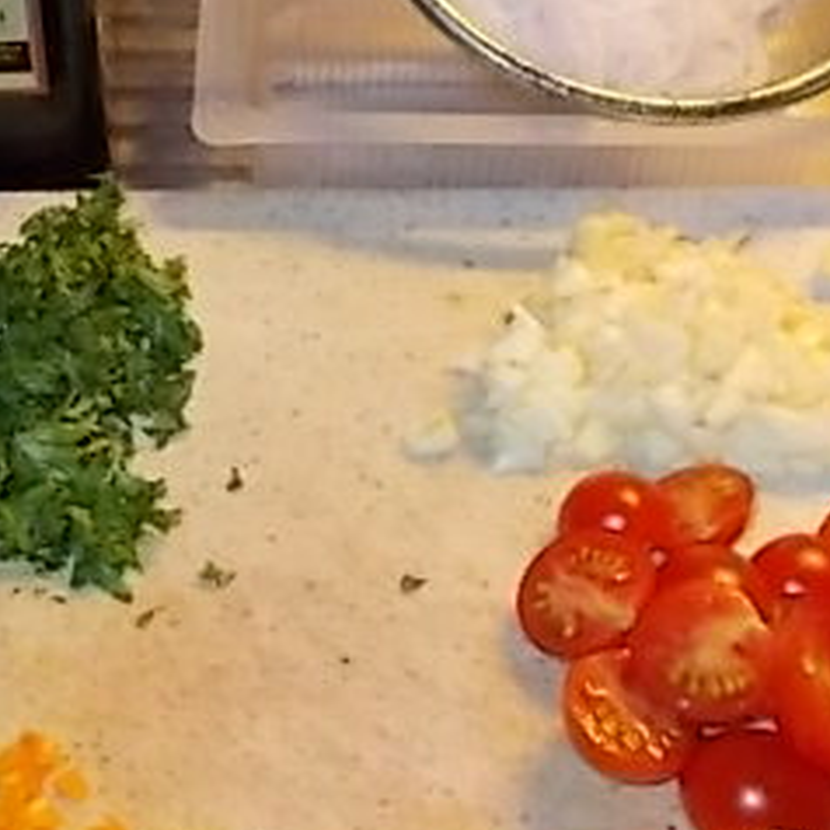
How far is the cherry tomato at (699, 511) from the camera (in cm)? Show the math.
Edge pixels: (655, 495), (757, 495)
Real size ≈ 2.0 cm
Size in the image = 757 - 655 = 102 px
Focal length ≈ 1680 px
Depth = focal length × real size / size in the image = 1680 × 2.0 / 102 = 32.9 cm
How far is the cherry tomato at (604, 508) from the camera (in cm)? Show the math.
Edge pixels: (559, 507), (664, 523)
Real size ≈ 2.1 cm
Size in the image = √((664 - 559)² + (523 - 507)²) = 106 px
Depth = focal length × real size / size in the image = 1680 × 2.1 / 106 = 33.3 cm
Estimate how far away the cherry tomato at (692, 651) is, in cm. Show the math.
Edge pixels: (704, 574), (704, 731)
Real size ≈ 2.8 cm
Size in the image = 731 - 574 = 157 px
Depth = focal length × real size / size in the image = 1680 × 2.8 / 157 = 30.0 cm
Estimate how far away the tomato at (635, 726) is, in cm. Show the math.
Edge pixels: (571, 661), (664, 783)
Real size ≈ 2.8 cm
Size in the image = √((664 - 571)² + (783 - 661)²) = 153 px
Depth = focal length × real size / size in the image = 1680 × 2.8 / 153 = 30.7 cm
